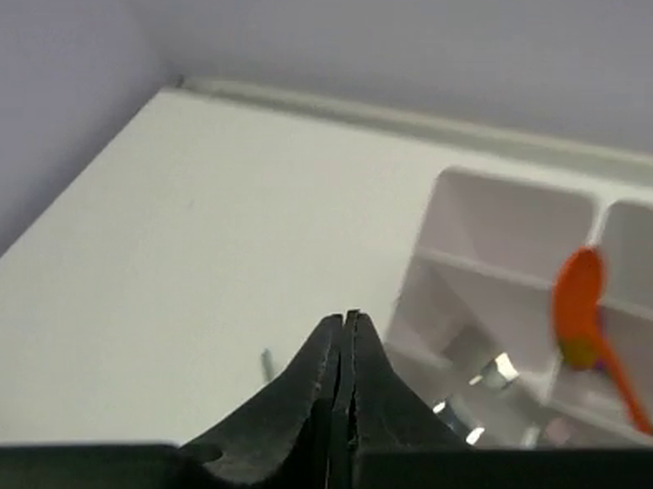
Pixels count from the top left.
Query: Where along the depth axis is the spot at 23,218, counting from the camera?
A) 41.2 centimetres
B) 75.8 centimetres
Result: B)
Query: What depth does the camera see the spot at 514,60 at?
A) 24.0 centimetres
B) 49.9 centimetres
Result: B)
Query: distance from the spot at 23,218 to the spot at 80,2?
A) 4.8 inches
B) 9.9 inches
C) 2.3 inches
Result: B)
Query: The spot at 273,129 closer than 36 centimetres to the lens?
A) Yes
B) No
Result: B)
